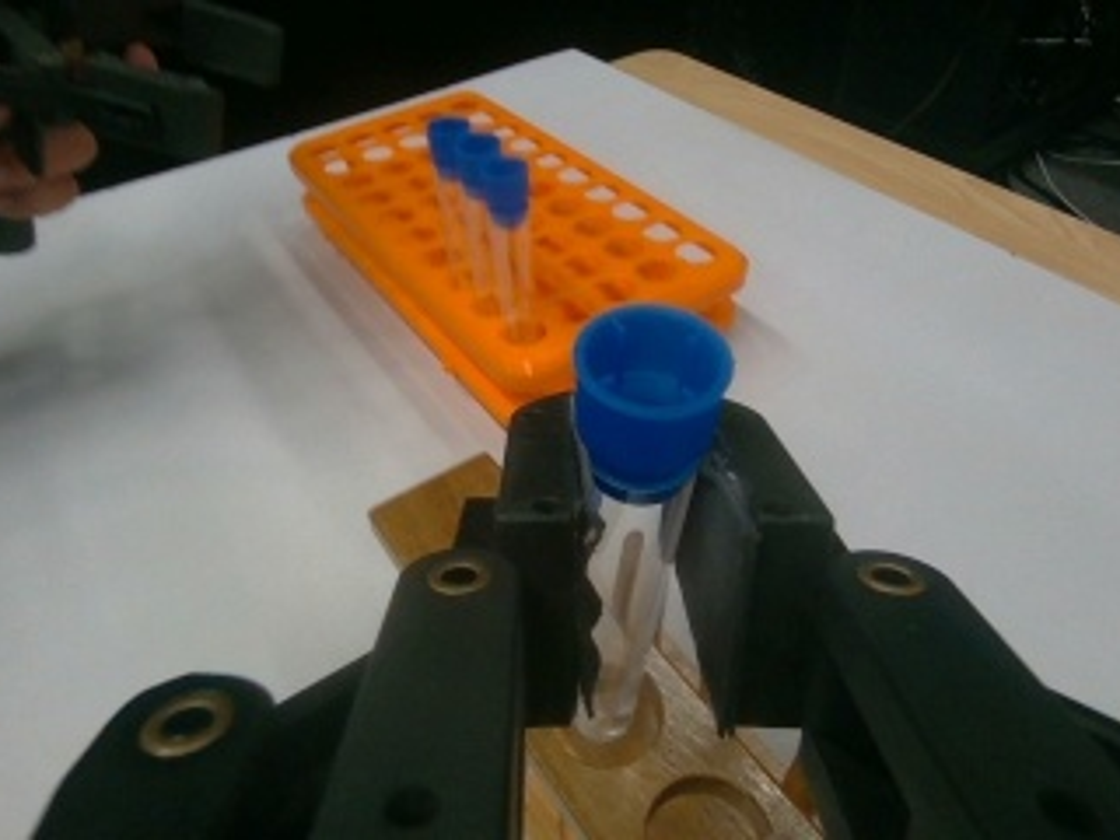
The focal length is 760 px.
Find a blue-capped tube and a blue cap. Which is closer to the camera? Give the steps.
Blue-capped tube: pixel (509, 169), depth ≈ 24.9 cm
Blue cap: pixel (652, 358), depth ≈ 7.8 cm
Comparison: 7.8 < 24.9
Closer to the camera: blue cap
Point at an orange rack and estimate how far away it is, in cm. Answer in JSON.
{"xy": [621, 253], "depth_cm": 34.4}
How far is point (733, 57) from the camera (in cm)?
155.9
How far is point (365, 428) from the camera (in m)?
0.33
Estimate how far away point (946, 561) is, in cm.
26.9
